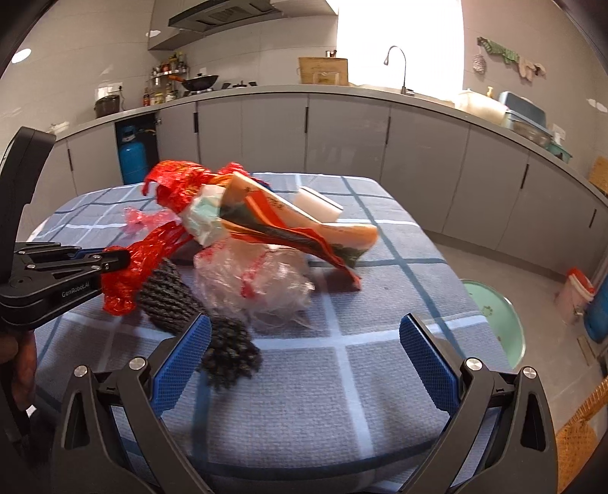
The spot at (438, 243) — depth in inches? -> 48.3 inches
What's the distance to the spot at (154, 306) from the camera position in inches? -> 6.4 inches
Based on this photo, what's the distance between the spot at (295, 359) and the spot at (484, 211) in inches? -> 53.1 inches
Which one is closer up, the spot at (407, 176) or the spot at (239, 251)? -> the spot at (239, 251)
Depth reading at the spot at (463, 299) in inches? -> 8.6 inches
Tell me the distance from the viewpoint to the spot at (295, 359). I need it in inches. -> 6.5 inches
Guess how far the spot at (484, 211) is from the lens. I need it in inches. -> 39.9 inches
